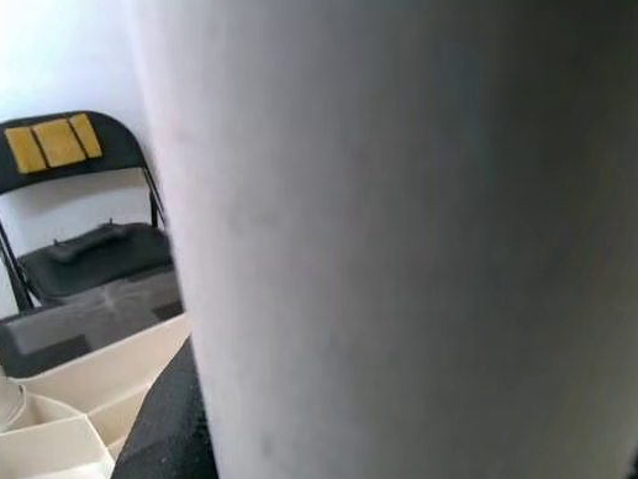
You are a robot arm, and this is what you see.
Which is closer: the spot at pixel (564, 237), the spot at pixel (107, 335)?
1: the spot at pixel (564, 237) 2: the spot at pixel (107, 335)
1
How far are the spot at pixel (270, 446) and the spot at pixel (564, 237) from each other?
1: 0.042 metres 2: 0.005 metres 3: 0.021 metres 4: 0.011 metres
1
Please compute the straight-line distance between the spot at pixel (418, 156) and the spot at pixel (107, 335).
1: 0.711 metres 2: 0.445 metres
2
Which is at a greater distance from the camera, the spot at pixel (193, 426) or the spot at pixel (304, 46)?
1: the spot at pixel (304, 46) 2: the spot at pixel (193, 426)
2
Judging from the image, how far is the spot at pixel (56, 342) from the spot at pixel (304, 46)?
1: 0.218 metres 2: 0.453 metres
2
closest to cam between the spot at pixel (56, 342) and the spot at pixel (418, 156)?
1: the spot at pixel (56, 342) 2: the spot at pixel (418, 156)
2
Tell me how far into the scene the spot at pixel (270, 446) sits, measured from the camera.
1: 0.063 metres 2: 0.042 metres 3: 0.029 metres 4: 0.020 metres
1
